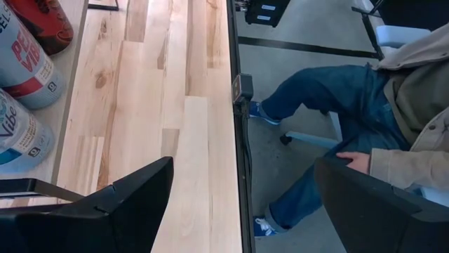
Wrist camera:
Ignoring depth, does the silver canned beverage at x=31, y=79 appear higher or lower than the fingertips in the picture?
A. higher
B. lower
A
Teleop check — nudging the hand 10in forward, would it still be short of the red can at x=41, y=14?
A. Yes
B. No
B
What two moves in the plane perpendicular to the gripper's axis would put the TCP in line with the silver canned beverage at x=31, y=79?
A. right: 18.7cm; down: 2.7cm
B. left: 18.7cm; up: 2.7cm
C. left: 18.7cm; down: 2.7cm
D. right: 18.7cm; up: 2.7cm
B
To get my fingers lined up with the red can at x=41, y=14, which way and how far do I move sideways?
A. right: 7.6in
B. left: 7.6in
B
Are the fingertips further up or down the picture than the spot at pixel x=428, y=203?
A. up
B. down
A
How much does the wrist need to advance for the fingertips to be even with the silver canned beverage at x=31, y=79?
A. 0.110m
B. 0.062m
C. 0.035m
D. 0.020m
A
